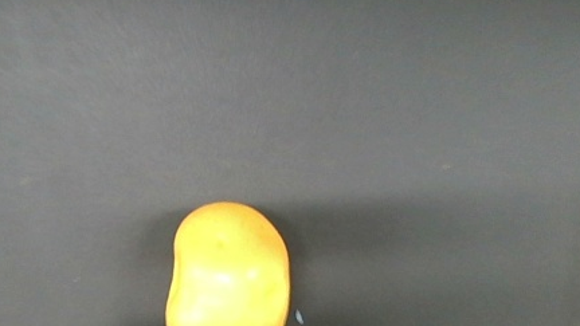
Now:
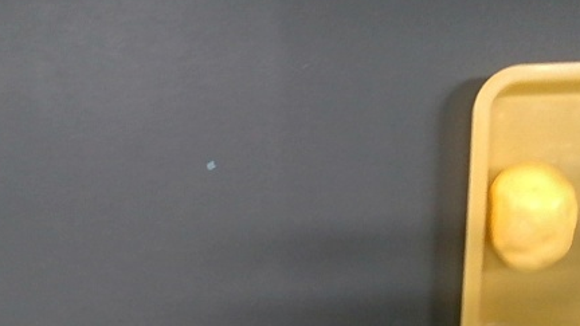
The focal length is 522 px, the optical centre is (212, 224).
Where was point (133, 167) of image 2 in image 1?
hidden
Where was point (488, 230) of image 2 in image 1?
out of view
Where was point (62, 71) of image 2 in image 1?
[58, 174]
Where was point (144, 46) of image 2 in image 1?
[195, 134]
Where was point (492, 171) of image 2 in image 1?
out of view
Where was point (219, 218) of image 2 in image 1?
out of view
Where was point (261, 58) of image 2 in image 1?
[381, 154]
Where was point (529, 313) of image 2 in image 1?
out of view
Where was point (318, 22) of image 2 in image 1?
[472, 99]
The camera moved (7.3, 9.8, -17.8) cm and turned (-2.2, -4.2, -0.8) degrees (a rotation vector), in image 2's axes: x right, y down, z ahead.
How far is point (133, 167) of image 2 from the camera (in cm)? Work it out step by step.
In image 1: hidden, so can't triangulate
Estimated depth ≈ 48.0 cm
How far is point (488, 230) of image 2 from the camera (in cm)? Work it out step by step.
In image 1: out of view, so can't triangulate
Estimated depth ≈ 47.1 cm
